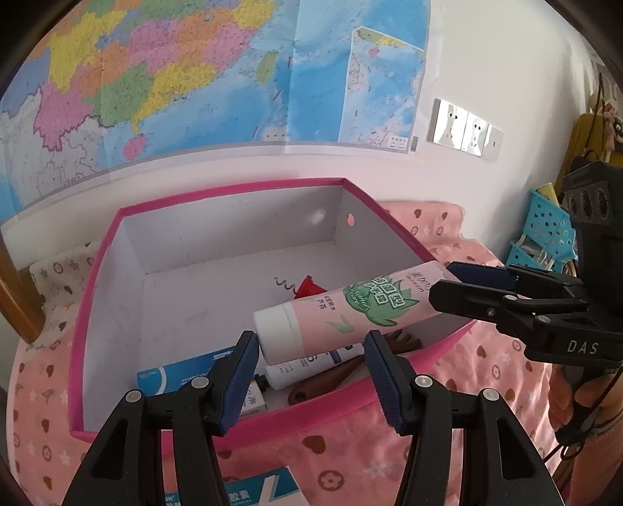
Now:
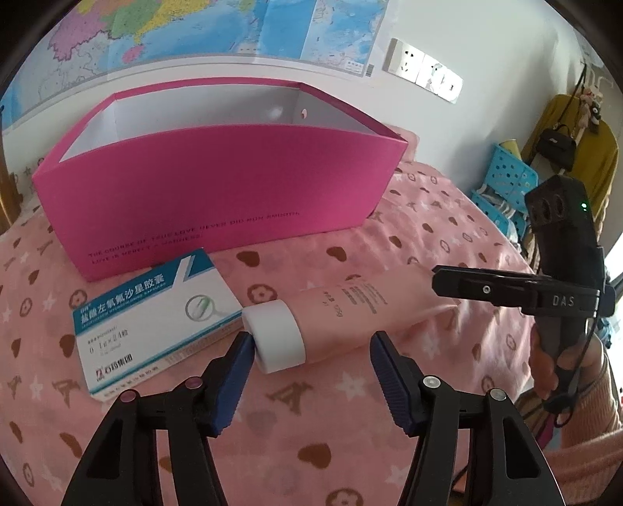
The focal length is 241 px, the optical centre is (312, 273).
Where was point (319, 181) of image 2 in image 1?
hidden
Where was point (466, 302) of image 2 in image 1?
hidden
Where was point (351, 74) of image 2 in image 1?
[395, 153]
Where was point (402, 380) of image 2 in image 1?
on the gripper
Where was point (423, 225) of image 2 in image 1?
[477, 350]
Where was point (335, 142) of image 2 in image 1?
[413, 363]
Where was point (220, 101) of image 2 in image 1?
[252, 212]
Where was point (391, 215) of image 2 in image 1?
[448, 351]
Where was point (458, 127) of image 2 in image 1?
[500, 185]
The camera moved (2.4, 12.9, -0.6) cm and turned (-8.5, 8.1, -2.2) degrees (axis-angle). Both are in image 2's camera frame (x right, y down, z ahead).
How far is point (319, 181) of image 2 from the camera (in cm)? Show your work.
Same point in image 1: hidden, so can't triangulate
Depth by eye ≈ 17.7 cm
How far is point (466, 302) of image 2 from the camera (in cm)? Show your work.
Same point in image 1: hidden, so can't triangulate
Depth by eye ≈ 21.2 cm
